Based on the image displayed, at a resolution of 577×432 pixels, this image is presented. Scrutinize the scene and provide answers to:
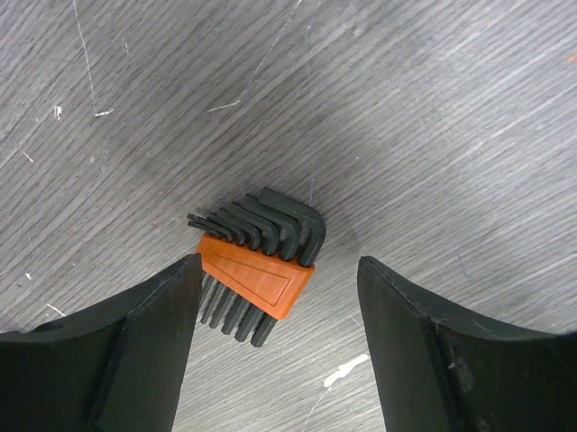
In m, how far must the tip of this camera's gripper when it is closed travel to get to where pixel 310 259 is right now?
0.014

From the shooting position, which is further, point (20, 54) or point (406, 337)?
point (20, 54)

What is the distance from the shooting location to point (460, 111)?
0.129m

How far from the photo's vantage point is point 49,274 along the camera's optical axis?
0.171m

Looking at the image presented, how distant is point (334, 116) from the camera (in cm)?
13.2

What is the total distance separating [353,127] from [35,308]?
180mm

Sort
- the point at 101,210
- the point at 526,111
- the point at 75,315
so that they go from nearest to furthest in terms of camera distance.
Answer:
the point at 75,315 → the point at 526,111 → the point at 101,210

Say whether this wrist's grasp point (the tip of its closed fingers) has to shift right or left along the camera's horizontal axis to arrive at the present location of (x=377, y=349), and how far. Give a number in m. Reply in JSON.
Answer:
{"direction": "right", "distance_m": 0.033}

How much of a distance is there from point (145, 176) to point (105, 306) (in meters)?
0.071

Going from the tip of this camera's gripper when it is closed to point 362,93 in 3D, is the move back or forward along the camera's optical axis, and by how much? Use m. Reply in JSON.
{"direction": "back", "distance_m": 0.021}

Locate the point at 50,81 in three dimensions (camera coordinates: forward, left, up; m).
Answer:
(0.132, 0.088, 0.052)

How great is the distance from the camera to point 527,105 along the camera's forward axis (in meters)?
0.127

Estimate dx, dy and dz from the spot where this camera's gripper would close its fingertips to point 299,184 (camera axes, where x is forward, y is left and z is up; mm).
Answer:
(-5, -9, 32)

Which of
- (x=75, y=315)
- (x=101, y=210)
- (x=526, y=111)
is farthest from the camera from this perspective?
(x=101, y=210)

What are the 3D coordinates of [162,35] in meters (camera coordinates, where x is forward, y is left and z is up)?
(0.124, 0.043, 0.065)

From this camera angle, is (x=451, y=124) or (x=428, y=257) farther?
(x=428, y=257)

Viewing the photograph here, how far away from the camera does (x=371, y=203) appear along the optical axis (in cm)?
14.6

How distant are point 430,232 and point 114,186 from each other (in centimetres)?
13.6

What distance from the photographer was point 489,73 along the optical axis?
123 mm

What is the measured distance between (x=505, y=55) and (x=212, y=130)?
10.7 cm

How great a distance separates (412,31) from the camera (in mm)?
119

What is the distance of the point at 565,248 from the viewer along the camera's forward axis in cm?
15.0

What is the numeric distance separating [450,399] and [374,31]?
4.40 inches

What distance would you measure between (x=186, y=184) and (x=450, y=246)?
116 millimetres

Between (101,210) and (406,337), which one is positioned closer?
(406,337)

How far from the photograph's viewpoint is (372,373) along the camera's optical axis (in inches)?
7.38

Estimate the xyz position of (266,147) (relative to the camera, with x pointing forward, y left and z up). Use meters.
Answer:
(0.139, 0.007, 0.029)
